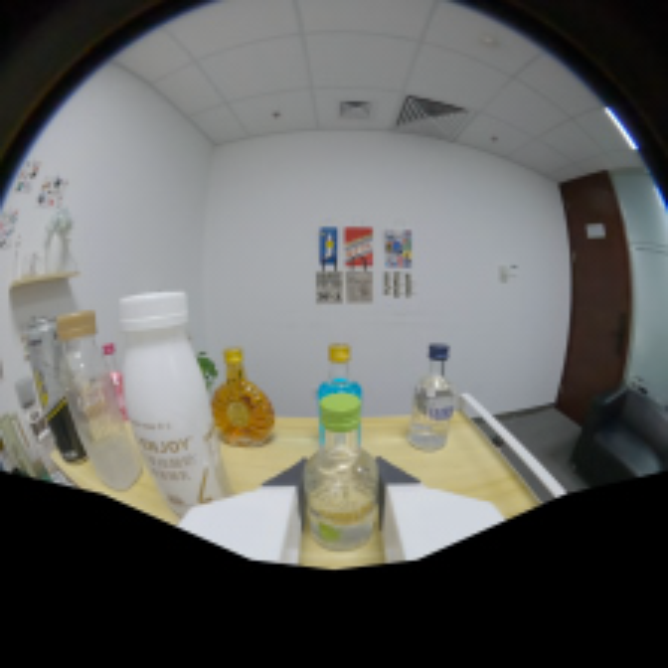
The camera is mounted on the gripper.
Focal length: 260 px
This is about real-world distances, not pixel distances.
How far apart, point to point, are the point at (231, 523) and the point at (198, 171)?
roughly 7.4 feet
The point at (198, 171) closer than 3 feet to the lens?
no
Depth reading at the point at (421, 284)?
The point at (421, 284) sits about 6.2 feet away.
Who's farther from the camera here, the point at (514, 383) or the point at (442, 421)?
The point at (514, 383) sits farther back.
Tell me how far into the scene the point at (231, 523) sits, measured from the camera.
It's about 0.2 feet away.
